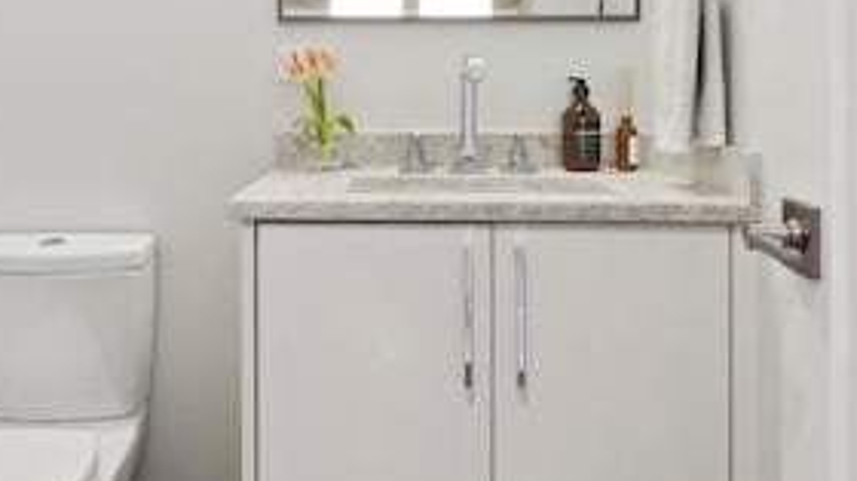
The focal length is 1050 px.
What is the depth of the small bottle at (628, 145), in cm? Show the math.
Edge pixels: (626, 110), (625, 172)
True size ≈ 12.7 cm
Size in the image = √((626 - 625)² + (172 - 110)²) = 62 px
Depth = focal length · true size / size in the image = 1050 · 12.7 / 62 = 215.1 cm
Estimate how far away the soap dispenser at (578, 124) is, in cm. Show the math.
Edge pixels: (579, 76), (582, 172)
True size ≈ 19.6 cm
Size in the image = √((582 - 579)² + (172 - 76)²) = 96 px
Depth = focal length · true size / size in the image = 1050 · 19.6 / 96 = 214.4 cm
